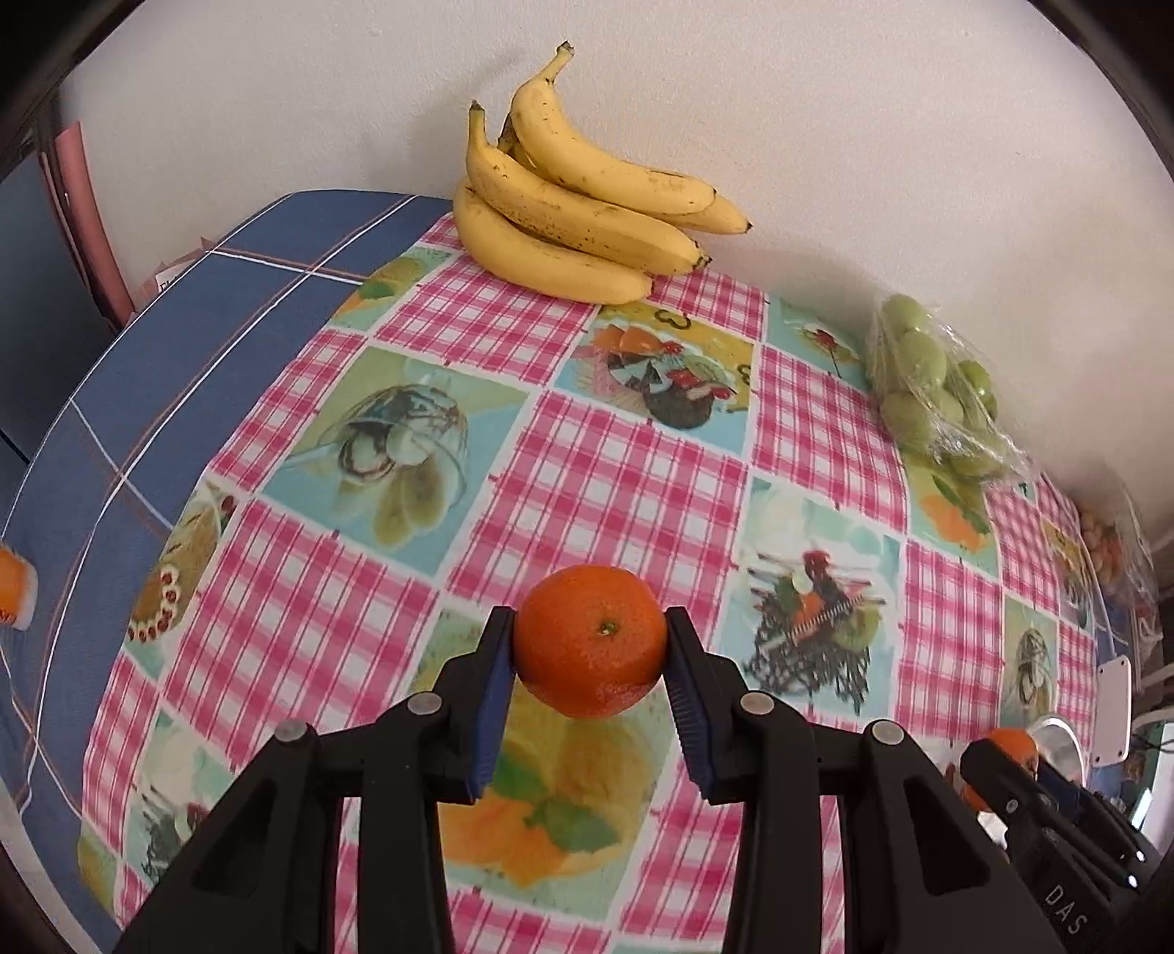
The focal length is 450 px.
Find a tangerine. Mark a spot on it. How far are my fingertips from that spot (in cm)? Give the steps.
Where the fingertips would meet: pixel (584, 621), depth ≈ 13.1 cm
Tangerine: pixel (588, 630), depth ≈ 9.6 cm
Ahead = object depth - fingertip depth = 9.6 - 13.1 = -3.5 cm
Right of the fingertips ≈ 0.1 cm
Down from the fingertips ≈ -0.7 cm
Distance = sqrt(ahead^2 + right^2 + down^2) = sqrt((-3.5)^2 + 0.1^2 + (-0.7)^2) = 3.6 cm
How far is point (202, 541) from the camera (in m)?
0.178
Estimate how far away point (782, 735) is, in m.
0.063
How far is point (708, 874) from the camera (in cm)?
14.3
